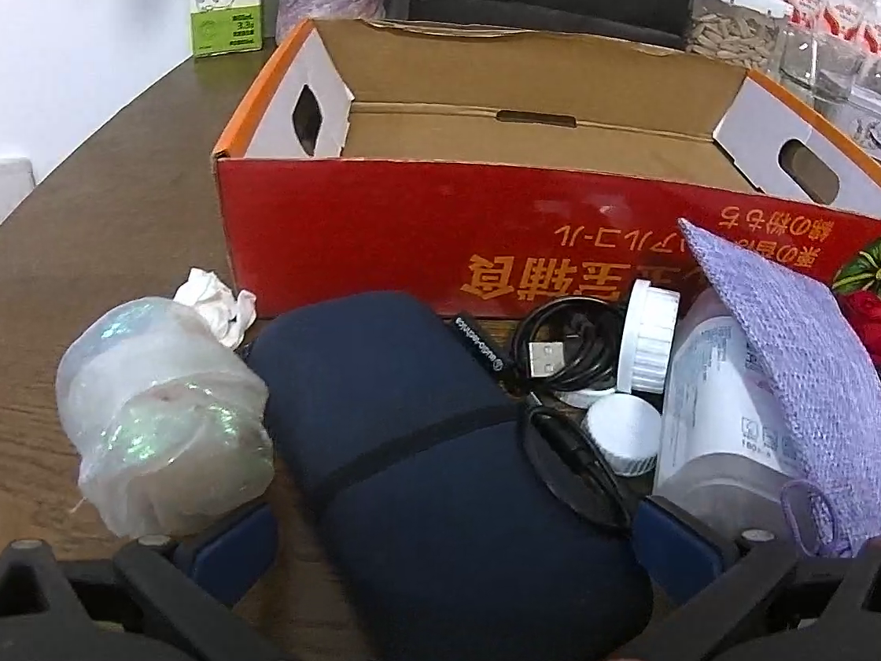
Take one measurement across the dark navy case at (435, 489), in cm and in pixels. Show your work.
Actual size: about 5.8 cm
Edge pixels: (324, 545), (521, 446)
Size in pixels = sqrt((521 - 324)^2 + (545 - 446)^2) = 220 px
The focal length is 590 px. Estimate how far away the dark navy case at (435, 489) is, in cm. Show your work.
Depth = focal length * actual size / size in pixels = 590 * 5.8 / 220 = 15.6 cm
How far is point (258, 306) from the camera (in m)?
0.22
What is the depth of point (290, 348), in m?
0.18
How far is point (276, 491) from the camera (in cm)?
17.4
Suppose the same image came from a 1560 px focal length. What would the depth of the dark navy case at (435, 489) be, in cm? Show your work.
Depth = focal length * actual size / size in pixels = 1560 * 5.8 / 220 = 41.1 cm
